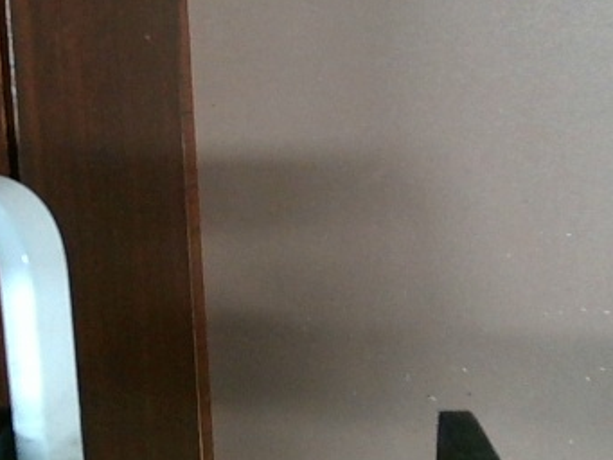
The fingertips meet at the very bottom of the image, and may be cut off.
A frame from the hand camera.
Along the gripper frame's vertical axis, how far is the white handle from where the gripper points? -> Up: 0.061 m.
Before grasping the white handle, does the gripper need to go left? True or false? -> True.
